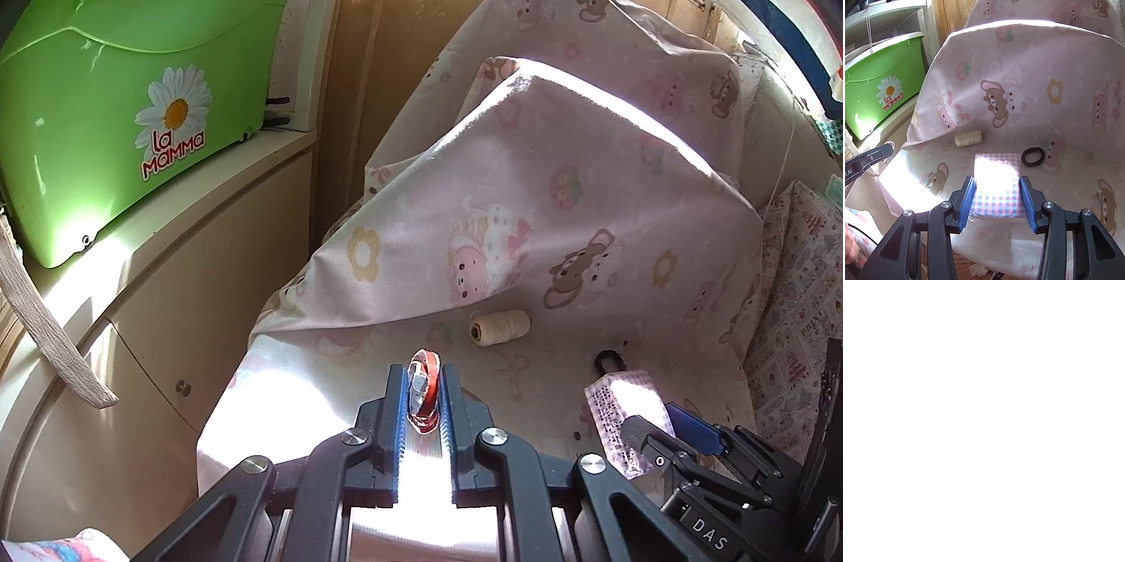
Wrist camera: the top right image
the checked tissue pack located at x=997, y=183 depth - 12 centimeters.
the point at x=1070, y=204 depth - 13 centimeters.
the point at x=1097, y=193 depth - 13 centimeters.
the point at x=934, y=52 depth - 45 centimeters.
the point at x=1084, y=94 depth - 14 centimeters.
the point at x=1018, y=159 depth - 14 centimeters.
